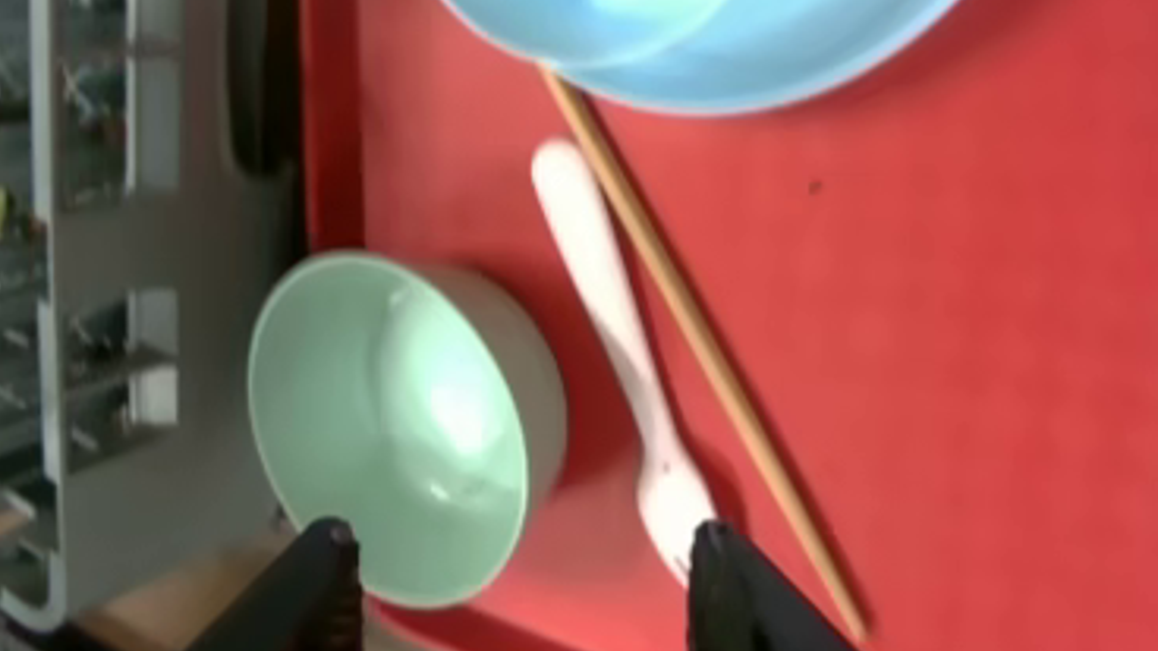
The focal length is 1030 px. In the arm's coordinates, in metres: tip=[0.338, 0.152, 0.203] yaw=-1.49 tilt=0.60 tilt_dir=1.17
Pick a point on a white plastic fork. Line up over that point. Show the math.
White plastic fork: pixel (590, 243)
Where the gripper would land: (931, 213)
Offset right in the image ≈ -0.100 m
Offset up in the image ≈ -0.018 m
Image right, in the arm's axes = (cos(yaw), sin(yaw)) = (cos(-1.49), sin(-1.49)) = (0.081, -0.997)
Image up, in the arm's axes = (-sin(yaw), cos(yaw)) = (0.997, 0.081)
Move = offset right · image right + offset up · image up = -0.100 · (0.081, -0.997) + (-0.018) · (0.997, 0.081) = (-0.026, 0.098) m
New position = tip + move = (0.338, 0.152) + (-0.026, 0.098) = (0.312, 0.250) m
Length of the move = √((-0.026)² + 0.098²) = 0.101 m
Already lined up (within 0.02 m)? 0.101 ≥ 0.02, so no
